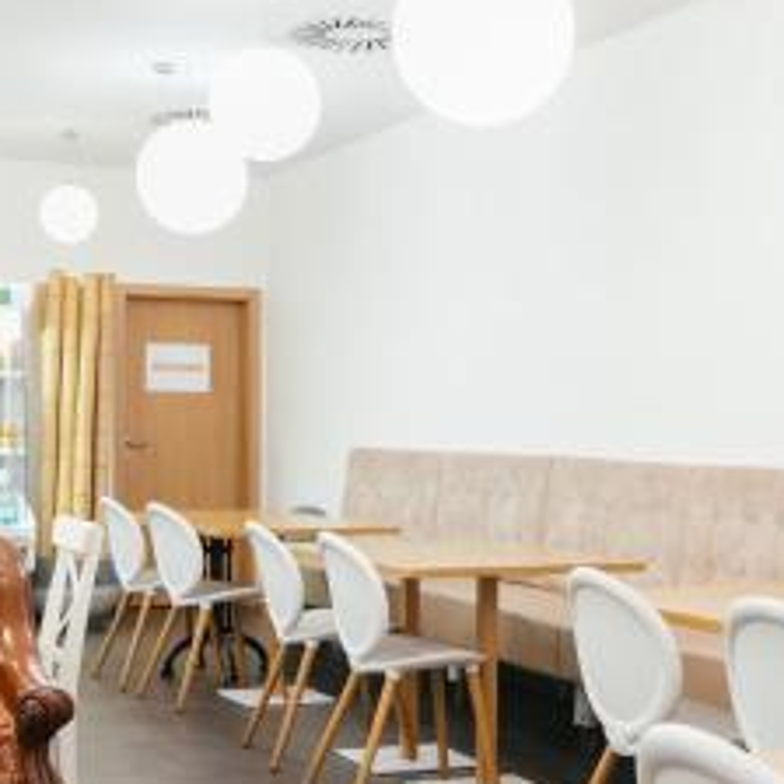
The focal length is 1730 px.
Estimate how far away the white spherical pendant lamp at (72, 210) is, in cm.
866.4
